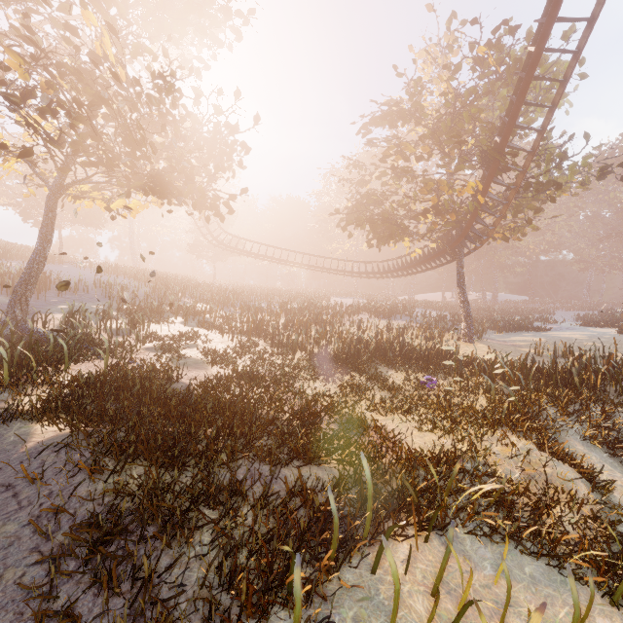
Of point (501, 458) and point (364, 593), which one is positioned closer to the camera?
point (364, 593)

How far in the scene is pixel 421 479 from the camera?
18.7ft

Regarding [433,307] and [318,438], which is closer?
[318,438]

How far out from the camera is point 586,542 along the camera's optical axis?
4816 millimetres

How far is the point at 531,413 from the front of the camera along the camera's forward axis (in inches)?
314

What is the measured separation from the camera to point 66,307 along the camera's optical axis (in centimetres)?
1661

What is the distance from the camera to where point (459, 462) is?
498 centimetres

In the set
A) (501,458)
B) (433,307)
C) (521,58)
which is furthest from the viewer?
(433,307)

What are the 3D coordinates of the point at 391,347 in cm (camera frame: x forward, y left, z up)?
(1644, -424, -187)

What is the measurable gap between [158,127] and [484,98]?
20114 mm

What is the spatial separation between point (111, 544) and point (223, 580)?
4.97ft

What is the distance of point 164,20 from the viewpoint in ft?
37.8

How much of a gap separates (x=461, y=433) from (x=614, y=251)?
9124cm

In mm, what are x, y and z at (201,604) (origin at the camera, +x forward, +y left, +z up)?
(3053, 1083, -2867)

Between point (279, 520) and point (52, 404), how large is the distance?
5.57 meters

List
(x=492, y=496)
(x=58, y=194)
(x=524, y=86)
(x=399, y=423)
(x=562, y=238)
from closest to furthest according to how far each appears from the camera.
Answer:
1. (x=492, y=496)
2. (x=399, y=423)
3. (x=58, y=194)
4. (x=524, y=86)
5. (x=562, y=238)

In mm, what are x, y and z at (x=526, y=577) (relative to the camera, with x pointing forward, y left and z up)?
(4297, -2961, -3672)

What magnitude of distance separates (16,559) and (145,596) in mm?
1685

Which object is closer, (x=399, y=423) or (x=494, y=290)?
(x=399, y=423)

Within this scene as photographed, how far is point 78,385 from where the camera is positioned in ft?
26.3

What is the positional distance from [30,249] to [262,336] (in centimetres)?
3666

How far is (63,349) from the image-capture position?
9.61m

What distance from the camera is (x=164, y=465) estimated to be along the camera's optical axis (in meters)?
4.98
